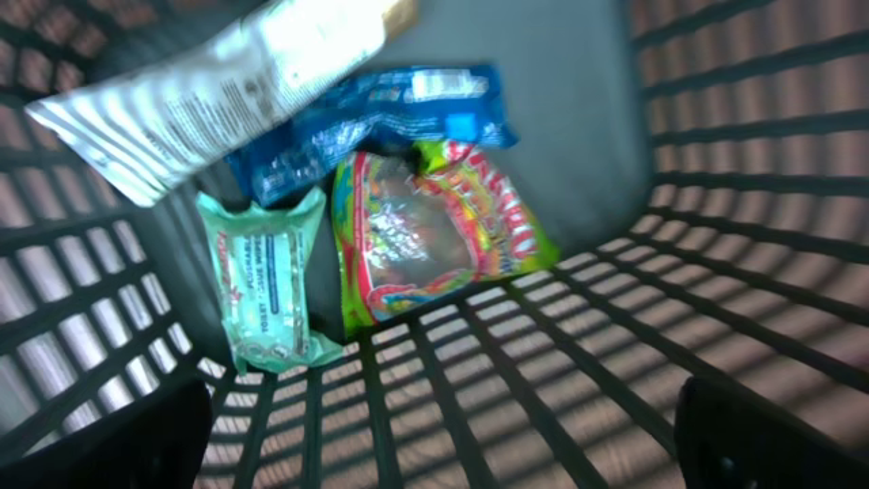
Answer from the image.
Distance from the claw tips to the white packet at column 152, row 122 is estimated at 237 mm.
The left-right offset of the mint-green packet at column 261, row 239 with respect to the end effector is 105 mm left.
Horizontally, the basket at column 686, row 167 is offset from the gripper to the right.
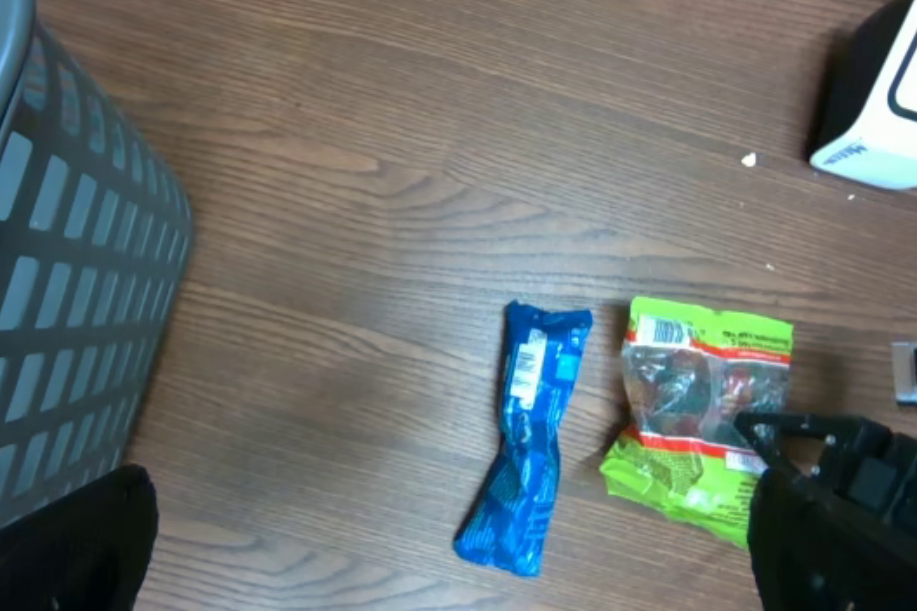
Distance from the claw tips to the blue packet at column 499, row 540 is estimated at 319 mm.
